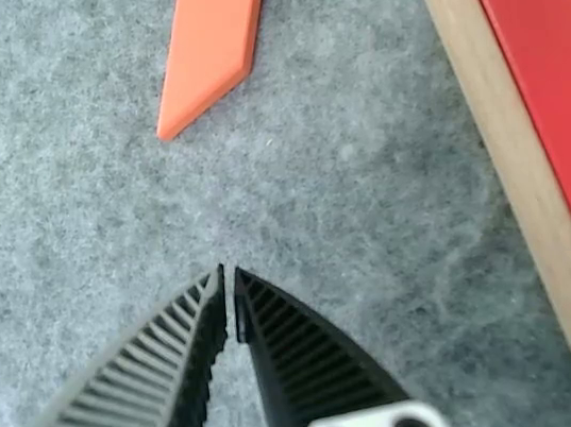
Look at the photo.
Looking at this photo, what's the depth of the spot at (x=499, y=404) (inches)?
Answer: 5.0in
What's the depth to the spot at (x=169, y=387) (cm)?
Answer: 9.0cm
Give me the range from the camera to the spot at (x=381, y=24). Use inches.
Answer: 5.4in
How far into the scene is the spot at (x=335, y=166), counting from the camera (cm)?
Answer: 14.0cm
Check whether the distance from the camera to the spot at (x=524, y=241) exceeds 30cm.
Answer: nope
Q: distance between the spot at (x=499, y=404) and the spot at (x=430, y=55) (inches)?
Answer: 3.7in
